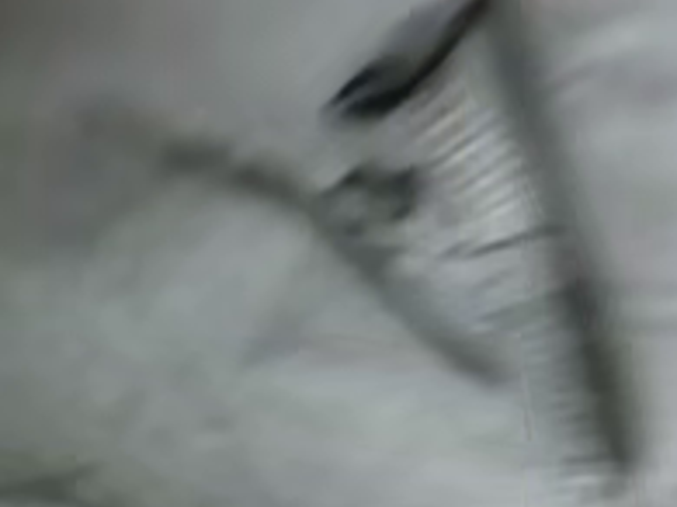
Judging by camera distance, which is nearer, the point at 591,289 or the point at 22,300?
the point at 22,300

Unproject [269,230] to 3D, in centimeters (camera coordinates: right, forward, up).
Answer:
(-1.5, 23.5, 0.5)

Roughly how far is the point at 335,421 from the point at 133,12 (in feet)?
0.31

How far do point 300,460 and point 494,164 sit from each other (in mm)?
73

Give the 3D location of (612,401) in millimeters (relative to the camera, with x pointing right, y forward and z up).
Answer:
(56, 256, -32)

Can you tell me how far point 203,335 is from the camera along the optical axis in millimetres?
232

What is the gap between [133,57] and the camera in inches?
8.95

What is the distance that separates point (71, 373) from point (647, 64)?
13.7 centimetres

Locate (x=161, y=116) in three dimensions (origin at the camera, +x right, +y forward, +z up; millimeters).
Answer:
(-36, 229, 28)

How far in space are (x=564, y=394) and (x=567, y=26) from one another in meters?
0.08

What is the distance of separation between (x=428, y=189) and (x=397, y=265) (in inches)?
0.67

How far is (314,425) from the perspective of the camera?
238 millimetres

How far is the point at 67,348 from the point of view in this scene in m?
0.23

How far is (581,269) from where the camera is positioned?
0.830 ft

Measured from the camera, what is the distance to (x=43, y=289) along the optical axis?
223 millimetres

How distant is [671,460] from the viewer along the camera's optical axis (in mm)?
260

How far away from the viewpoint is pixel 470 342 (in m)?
0.25

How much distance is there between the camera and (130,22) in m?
0.23
